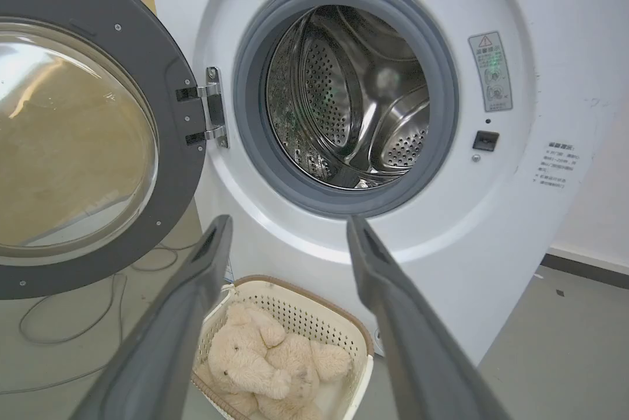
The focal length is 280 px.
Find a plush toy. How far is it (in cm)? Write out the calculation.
Pixel: (237, 372)
Opposite edges: (212, 339), (290, 382)
Apparent size = sqrt((290 - 212)^2 + (382 - 339)^2) = 89 px
Actual size ≈ 15.2 cm
Depth = focal length * actual size / apparent size = 280 * 15.2 / 89 = 47.8 cm
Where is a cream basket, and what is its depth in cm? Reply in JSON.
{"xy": [310, 317], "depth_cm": 56.5}
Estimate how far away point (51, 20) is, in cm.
31.1
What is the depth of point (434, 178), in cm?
37.2
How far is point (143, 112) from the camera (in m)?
0.407
